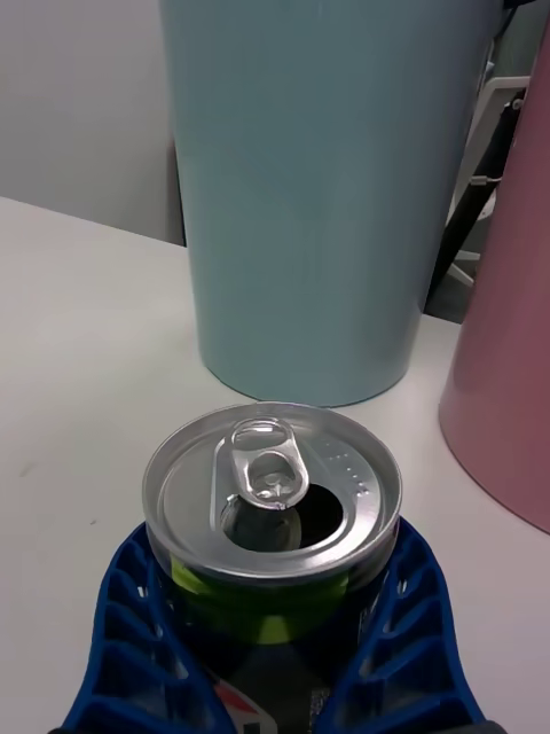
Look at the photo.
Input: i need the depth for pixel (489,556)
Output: Seen from the camera, pixel (489,556) lies at a depth of 19.0 cm.
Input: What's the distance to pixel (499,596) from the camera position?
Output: Pixel (499,596) has a depth from the camera of 17.6 cm.
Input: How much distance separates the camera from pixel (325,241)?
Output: Relative to the camera, pixel (325,241) sits at a depth of 20.5 cm.
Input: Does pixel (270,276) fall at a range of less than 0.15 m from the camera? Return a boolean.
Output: false
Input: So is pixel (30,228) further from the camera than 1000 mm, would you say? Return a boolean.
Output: false
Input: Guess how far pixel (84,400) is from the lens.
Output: From the viewpoint of this photo, pixel (84,400) is 27.1 cm away.
